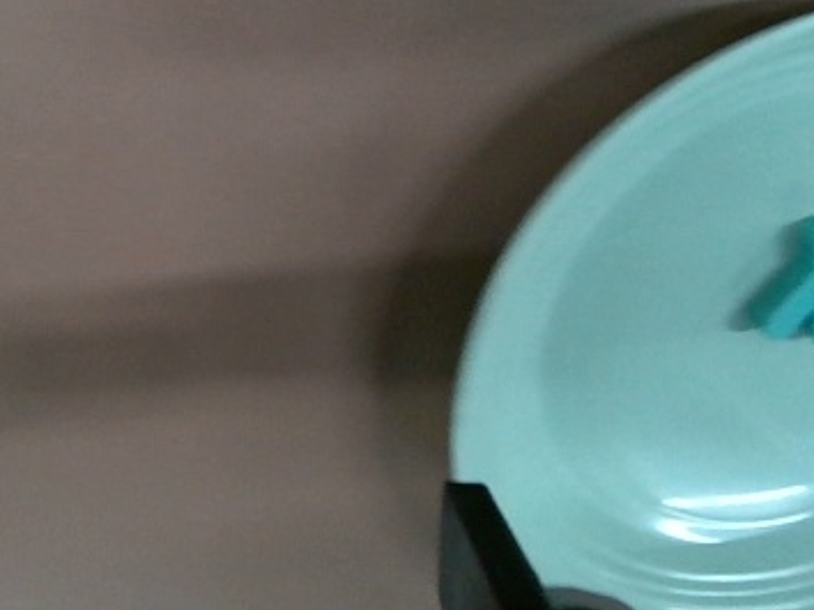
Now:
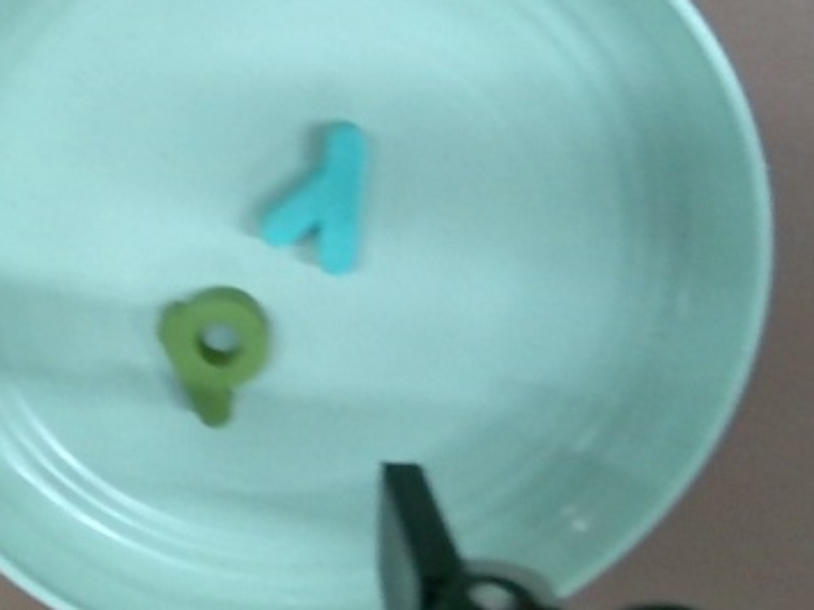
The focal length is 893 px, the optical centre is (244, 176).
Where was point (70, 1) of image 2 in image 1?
[584, 195]
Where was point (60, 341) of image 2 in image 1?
[588, 462]
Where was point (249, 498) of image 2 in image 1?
[763, 542]
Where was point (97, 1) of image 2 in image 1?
[603, 186]
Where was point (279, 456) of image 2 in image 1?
[784, 501]
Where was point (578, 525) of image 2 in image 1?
out of view
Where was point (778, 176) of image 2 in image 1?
out of view
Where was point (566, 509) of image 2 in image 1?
out of view
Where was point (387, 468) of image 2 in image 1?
on the gripper
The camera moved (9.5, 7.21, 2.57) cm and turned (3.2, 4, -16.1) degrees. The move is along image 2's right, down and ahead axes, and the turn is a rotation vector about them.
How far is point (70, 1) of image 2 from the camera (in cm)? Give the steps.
Match in image 1: (584, 195)
Lens distortion: small
Corrected for the turn = (584, 195) rotated by (-3.2, -4, 16.1) degrees = (492, 327)
Parallax in x = 492 − 70 = 422 px
Pixels from centre = 492 − 244 = 248 px
Depth = (focal length × move right − pixels from centre × move ahead) / parallax = (893 × 9.5 − 248 × 2.57) / 422 = (8483.5 − 637.36) / 422 = 7846.14 / 422 = 18.6 cm
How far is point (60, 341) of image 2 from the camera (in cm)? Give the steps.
Match in image 1: (588, 462)
Lens distortion: small
Corrected for the turn = (588, 462) rotated by (-3.2, -4, 16.1) degrees = (427, 587)
Parallax in x = 427 − 60 = 367 px
Pixels from centre = 427 − 244 = 183 px
Depth = (focal length × move right − pixels from centre × move ahead) / parallax = (893 × 9.5 − 183 × 2.57) / 367 = (8483.5 − 470.31) / 367 = 8013.19 / 367 = 21.8 cm
